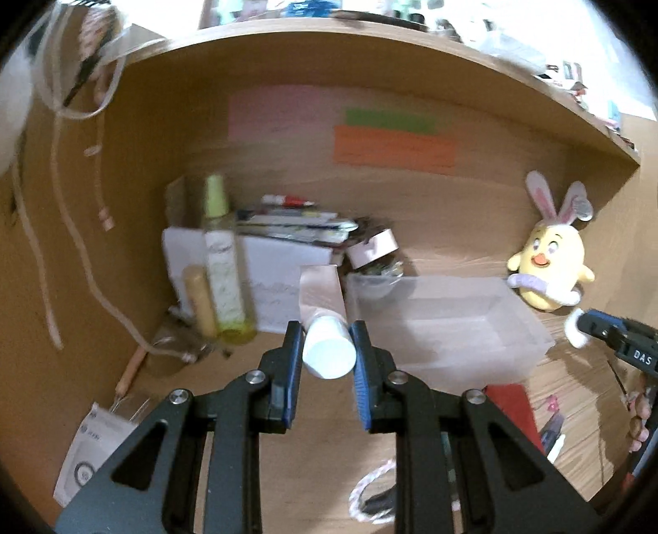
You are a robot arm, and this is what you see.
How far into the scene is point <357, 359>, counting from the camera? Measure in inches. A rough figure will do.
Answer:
4
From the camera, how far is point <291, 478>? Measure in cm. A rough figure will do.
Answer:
17
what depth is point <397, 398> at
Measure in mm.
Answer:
73
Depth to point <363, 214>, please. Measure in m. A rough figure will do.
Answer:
0.43
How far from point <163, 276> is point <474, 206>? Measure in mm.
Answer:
556
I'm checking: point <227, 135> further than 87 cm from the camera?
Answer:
no
